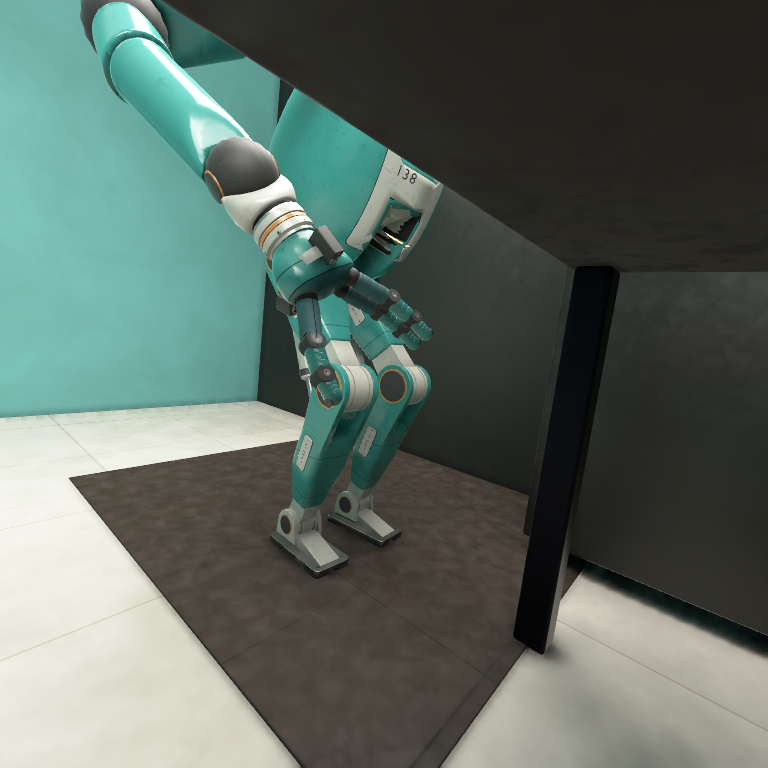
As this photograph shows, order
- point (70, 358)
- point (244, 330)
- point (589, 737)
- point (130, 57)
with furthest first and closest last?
point (244, 330)
point (70, 358)
point (589, 737)
point (130, 57)

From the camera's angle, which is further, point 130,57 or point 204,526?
point 204,526

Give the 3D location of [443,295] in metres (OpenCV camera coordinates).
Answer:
(0.252, -0.374, 1.706)

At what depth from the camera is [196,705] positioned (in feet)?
1.86

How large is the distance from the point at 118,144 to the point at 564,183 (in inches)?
88.55

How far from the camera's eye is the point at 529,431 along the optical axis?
4.868 feet

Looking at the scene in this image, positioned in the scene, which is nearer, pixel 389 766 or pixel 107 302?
pixel 389 766

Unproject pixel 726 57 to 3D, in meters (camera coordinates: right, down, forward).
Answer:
(0.159, -0.152, 0.187)

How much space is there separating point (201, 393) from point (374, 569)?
1.81 metres

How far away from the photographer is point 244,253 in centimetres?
241.0

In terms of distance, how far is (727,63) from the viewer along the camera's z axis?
19.1 centimetres

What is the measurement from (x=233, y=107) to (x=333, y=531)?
233.6cm

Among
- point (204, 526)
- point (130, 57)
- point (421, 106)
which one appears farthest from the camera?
point (204, 526)

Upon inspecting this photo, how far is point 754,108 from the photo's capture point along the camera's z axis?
0.22m

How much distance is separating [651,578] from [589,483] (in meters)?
0.23

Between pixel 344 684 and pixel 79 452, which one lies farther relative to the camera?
pixel 79 452

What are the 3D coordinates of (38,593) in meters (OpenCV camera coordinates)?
(-0.636, 0.385, 0.742)

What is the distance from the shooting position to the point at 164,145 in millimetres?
2001

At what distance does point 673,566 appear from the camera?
86.6 cm

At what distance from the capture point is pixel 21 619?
67.9cm

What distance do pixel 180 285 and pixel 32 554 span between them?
64.13 inches

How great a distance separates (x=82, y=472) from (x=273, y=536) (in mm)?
749

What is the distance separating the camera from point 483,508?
133.1 centimetres
